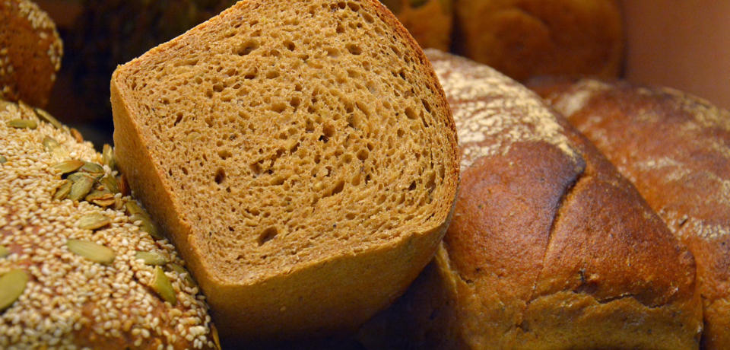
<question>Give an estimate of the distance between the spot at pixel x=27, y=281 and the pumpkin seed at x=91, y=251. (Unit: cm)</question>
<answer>About 1.9 cm</answer>
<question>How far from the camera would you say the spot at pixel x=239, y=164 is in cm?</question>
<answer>About 28.0 cm</answer>
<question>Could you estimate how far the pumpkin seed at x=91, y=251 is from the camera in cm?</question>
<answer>About 26.6 cm</answer>
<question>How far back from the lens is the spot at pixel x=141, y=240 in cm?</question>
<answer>About 27.9 cm</answer>
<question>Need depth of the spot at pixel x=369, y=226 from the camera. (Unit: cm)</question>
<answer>About 27.6 cm</answer>
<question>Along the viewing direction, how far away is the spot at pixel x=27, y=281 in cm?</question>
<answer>About 25.4 cm</answer>
